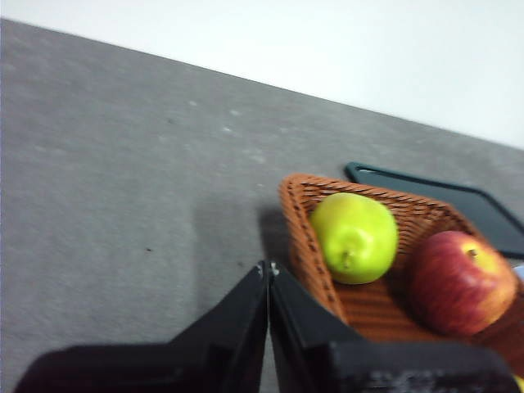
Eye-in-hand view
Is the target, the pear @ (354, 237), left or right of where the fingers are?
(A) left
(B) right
B
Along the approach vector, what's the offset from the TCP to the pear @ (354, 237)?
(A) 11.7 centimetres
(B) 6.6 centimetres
A
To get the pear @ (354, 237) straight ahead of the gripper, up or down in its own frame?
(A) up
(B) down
B
